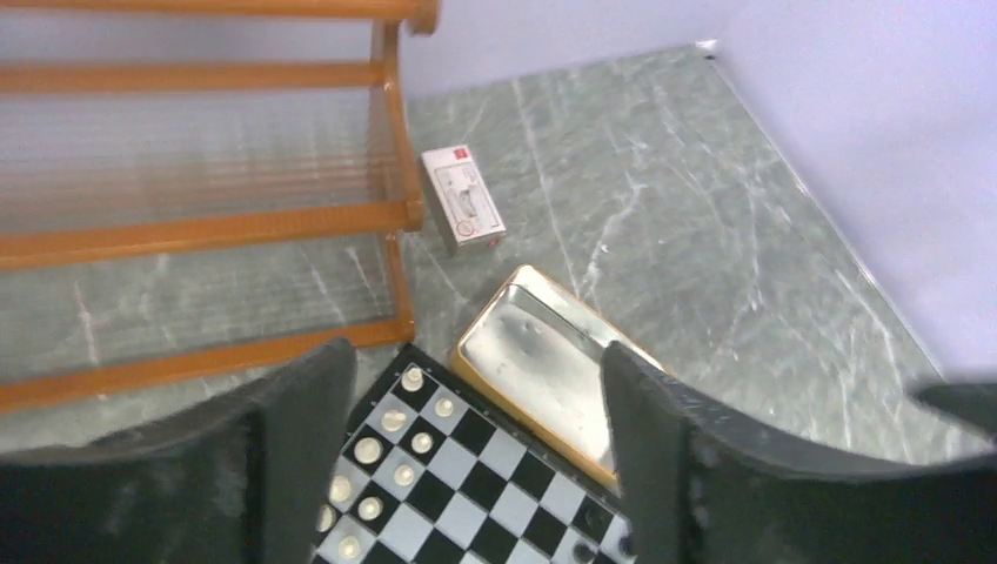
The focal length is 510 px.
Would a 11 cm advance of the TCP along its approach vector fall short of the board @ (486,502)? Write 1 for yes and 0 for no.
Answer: 0
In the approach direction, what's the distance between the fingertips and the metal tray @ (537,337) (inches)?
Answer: approximately 8 in
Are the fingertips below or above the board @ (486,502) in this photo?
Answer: above
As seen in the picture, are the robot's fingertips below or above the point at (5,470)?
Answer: above
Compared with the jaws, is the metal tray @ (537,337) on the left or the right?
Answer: right
